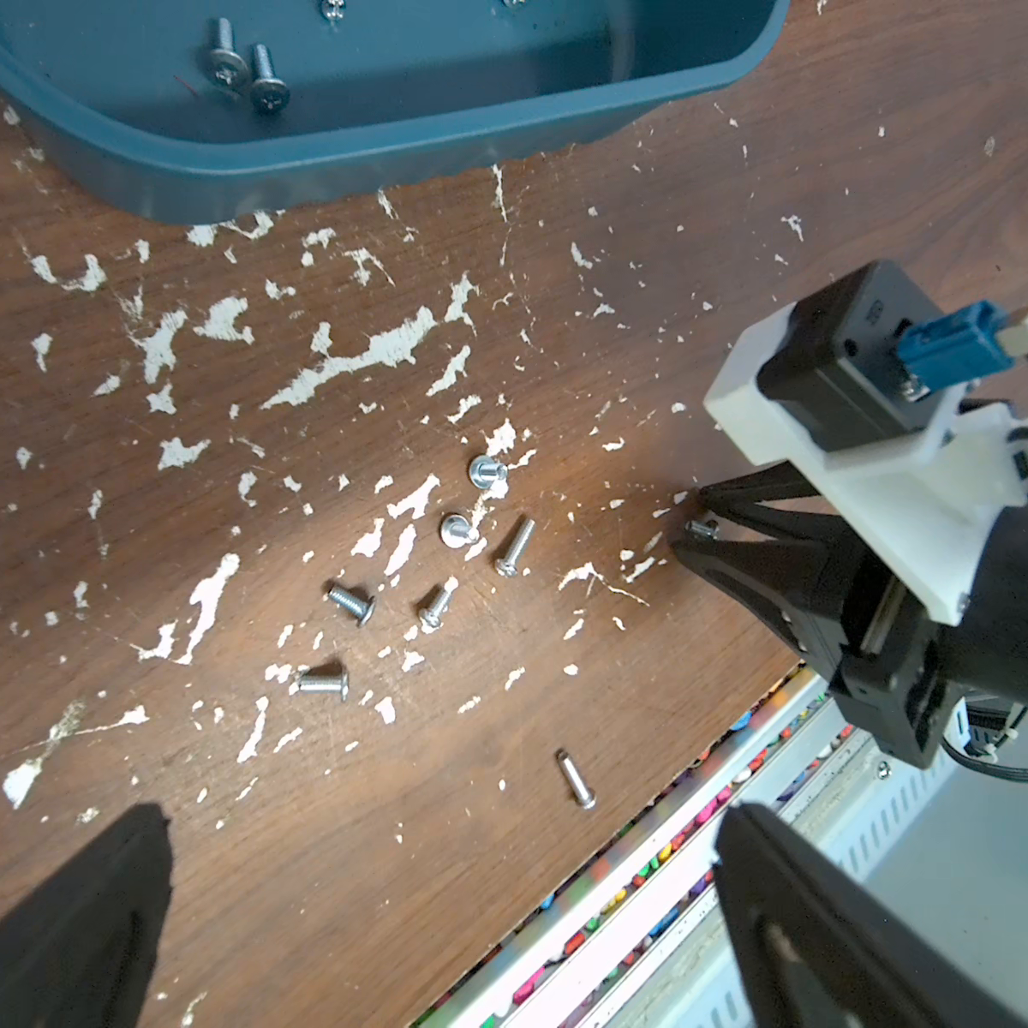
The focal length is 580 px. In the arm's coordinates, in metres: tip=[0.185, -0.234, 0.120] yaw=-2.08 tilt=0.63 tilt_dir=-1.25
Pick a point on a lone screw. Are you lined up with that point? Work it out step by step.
Lone screw: at (576, 778)
Going straight down, the gripper lands at: (294, 664)
Offset right in the image ≈ 0.115 m
Offset up in the image ≈ -0.058 m
Image right, in the arm's axes = (cos(yaw), sin(yaw)) = (cos(-2.08), sin(-2.08)) = (-0.487, -0.873)
Image up, in the arm's axes = (-sin(yaw), cos(yaw)) = (0.873, -0.487)
Move = offset right * image right + offset up * image up = 0.115 * (-0.487, -0.873) + (-0.058) * (0.873, -0.487) = (-0.107, -0.072) m
New position = tip + move = (0.185, -0.234) + (-0.107, -0.072) = (0.078, -0.306) m
Distance to move = sqrt((-0.107)^2 + (-0.072)^2) = 0.129 m
Lined up (within 0.02 m)? 0.129 >= 0.02, so no
